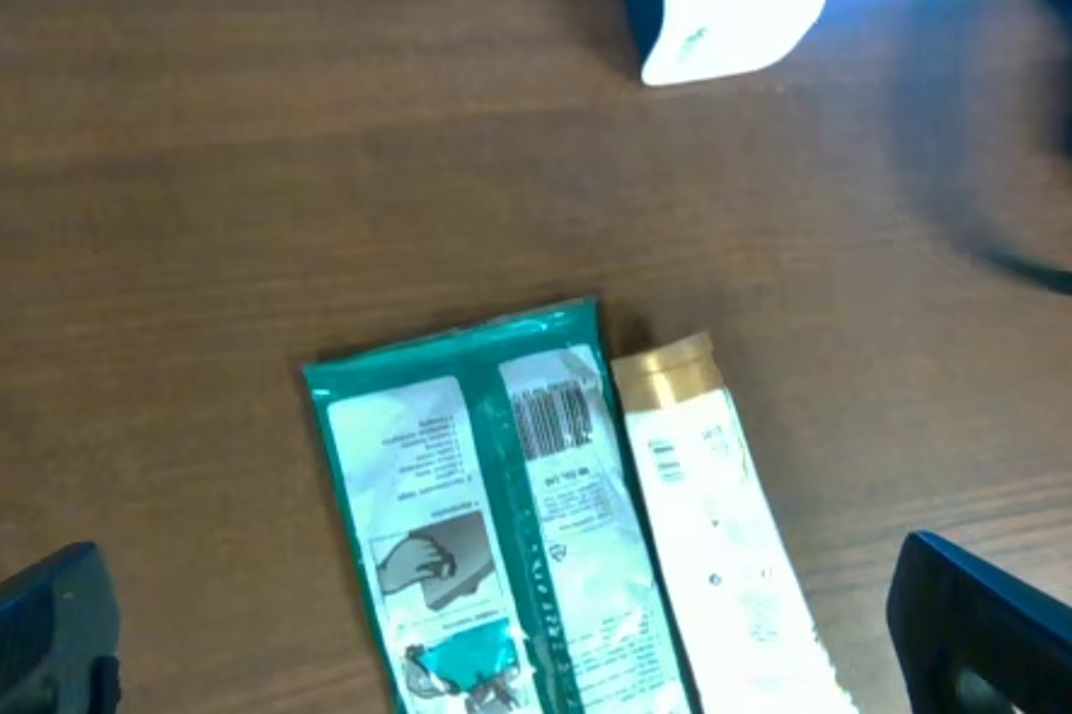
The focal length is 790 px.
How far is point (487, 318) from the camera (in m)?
0.386
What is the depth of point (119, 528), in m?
0.338
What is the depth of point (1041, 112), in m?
0.478
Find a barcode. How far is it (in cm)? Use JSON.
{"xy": [550, 410], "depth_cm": 37.3}
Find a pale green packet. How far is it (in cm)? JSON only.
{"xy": [465, 415], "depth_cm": 36.4}
